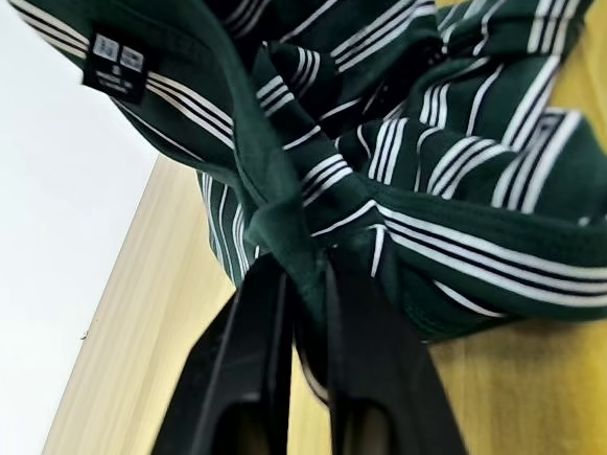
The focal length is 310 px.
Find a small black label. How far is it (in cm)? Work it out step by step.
Location: (117, 65)
Edge pixels: (87, 55), (147, 74)
Size in the image = √((147 - 87)² + (74 - 55)²) = 63 px
Actual size ≈ 2.0 cm
Depth = focal length × actual size / size in the image = 310 × 2.0 / 63 = 9.8 cm
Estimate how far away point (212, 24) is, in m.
0.084
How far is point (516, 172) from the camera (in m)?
0.093
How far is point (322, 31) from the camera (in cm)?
12.3
